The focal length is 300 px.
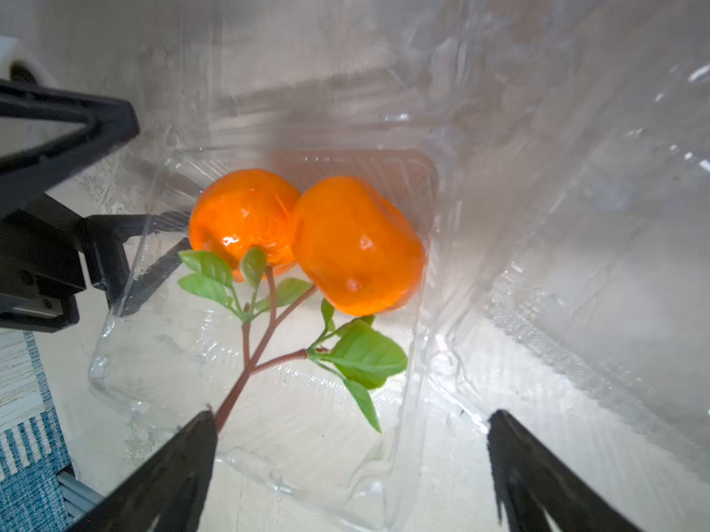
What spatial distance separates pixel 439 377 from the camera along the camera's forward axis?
0.183 m

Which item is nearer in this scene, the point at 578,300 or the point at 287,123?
the point at 578,300

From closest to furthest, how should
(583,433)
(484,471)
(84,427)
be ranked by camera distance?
1. (583,433)
2. (484,471)
3. (84,427)

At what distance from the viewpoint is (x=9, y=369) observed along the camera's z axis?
0.461 m

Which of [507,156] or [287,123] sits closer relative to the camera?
[507,156]

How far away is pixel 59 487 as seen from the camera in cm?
51.3

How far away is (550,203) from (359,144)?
4.07 inches

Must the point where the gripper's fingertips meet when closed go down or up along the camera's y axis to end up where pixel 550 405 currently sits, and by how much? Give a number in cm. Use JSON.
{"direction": "down", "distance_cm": 1.9}

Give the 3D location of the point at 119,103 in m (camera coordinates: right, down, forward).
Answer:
(-0.088, -0.057, 0.110)

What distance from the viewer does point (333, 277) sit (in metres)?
0.135

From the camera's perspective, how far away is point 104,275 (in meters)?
0.187

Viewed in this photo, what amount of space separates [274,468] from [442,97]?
0.296 meters

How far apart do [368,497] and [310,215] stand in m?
0.206

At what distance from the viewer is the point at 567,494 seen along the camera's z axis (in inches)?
2.53

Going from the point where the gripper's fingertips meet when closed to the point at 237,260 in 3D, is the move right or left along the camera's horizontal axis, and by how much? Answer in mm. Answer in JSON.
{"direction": "left", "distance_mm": 63}

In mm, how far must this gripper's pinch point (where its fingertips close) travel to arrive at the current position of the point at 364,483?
165

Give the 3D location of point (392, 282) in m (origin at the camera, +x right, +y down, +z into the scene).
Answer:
(0.017, 0.007, 0.135)

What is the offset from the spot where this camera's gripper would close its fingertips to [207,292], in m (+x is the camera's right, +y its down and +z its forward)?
(-0.078, -0.037, 0.061)

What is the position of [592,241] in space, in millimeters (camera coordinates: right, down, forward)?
(109, -10, 138)

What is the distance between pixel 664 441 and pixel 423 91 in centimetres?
19.6

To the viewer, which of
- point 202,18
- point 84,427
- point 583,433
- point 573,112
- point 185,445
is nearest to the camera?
point 185,445

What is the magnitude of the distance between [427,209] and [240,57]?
6.17 inches

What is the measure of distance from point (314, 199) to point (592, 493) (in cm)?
12.6

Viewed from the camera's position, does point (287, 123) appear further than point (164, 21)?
No

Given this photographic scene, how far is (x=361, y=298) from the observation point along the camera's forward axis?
135mm

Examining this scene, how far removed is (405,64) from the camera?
6.13 inches

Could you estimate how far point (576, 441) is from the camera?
0.518 ft
